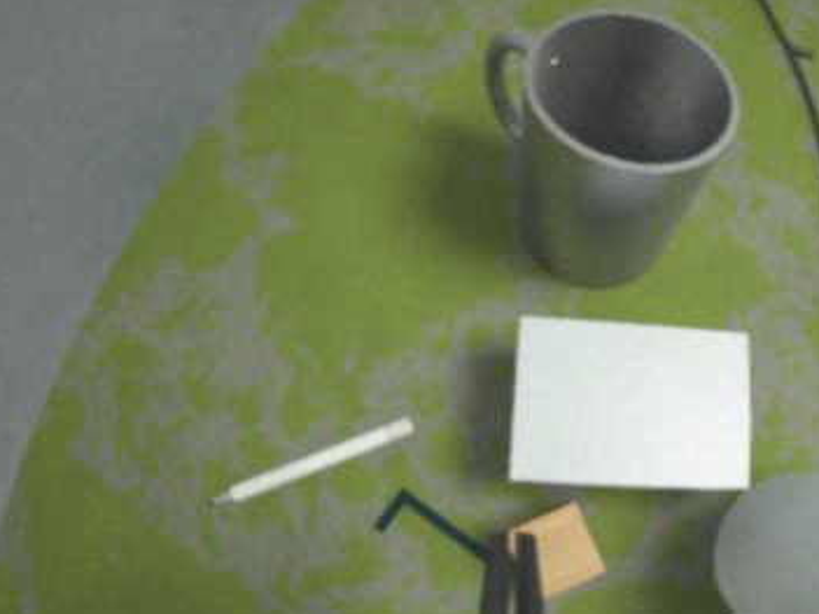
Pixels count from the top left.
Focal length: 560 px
To be level with the mug at x=617, y=113, the gripper must still advance 7.2 in.
The along-axis distance from the fingertips to the cube at x=561, y=547 works out to 3.1 in.
On the wrist cam picture, the mug at x=617, y=113 is away from where the fingers aim, vertically, by 3.8 in up.
The distance from the camera to the box at x=631, y=407 is 8.3 in.
The gap between the jaw tips and the pen is about 6.3 in.
To land the fingertips on the spot at x=547, y=222, translate the gripper 0.5 in right, 1.8 in up and 5.6 in forward.
